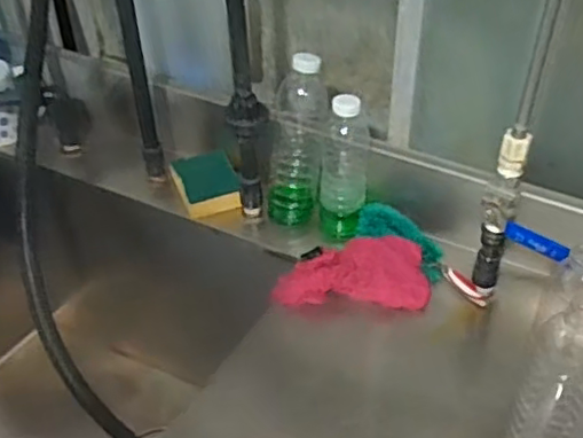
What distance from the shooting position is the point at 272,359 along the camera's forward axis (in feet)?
2.343

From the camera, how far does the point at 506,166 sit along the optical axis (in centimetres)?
68.2

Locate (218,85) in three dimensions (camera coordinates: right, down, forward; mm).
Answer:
(-96, -178, 990)

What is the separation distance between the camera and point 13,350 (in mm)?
1160

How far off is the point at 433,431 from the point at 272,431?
0.153 meters

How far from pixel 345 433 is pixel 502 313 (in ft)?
0.924

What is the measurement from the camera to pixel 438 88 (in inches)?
35.05

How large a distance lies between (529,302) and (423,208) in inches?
6.96

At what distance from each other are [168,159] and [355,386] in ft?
1.524

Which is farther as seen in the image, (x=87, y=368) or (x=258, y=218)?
(x=87, y=368)

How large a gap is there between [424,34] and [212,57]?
0.291 metres

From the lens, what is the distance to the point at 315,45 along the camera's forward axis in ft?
3.297

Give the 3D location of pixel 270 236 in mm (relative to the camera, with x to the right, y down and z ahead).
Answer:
(-26, 25, 936)

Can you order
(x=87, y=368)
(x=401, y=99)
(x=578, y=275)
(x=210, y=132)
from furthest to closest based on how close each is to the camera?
(x=87, y=368) > (x=210, y=132) > (x=401, y=99) > (x=578, y=275)

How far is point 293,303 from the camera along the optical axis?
30.38 inches

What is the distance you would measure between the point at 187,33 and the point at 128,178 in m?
0.249

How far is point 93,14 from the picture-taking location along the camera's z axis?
1.187 meters

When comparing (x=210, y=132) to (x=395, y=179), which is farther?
(x=210, y=132)

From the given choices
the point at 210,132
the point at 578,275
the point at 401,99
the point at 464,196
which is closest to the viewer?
the point at 578,275

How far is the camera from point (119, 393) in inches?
46.18

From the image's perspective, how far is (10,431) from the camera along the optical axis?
1129 mm

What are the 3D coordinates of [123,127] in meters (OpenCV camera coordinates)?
(-0.248, -0.132, 1.101)
